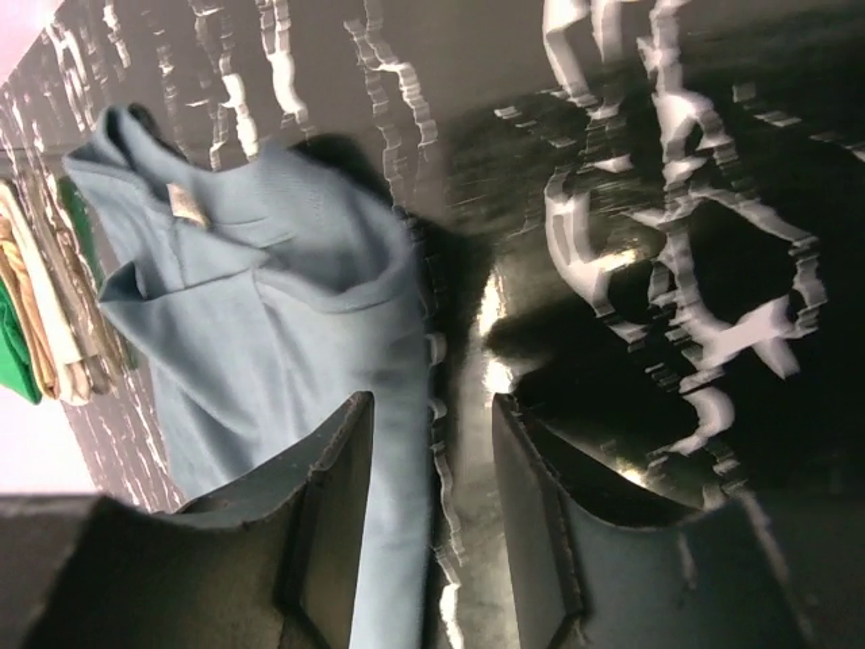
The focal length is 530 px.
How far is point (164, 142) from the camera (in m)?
0.249
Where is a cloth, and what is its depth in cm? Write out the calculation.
Location: (73, 381)
Opposite edges: (11, 187), (79, 405)
Size in the image = √((79 − 11)² + (405 − 187)²) = 228 px
Physical size ≈ 22.3 cm
Distance from the camera = focal length × physical size / size in the image = 530 × 22.3 / 228 = 51.8 cm
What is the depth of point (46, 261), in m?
0.510
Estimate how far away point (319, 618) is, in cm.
7.8
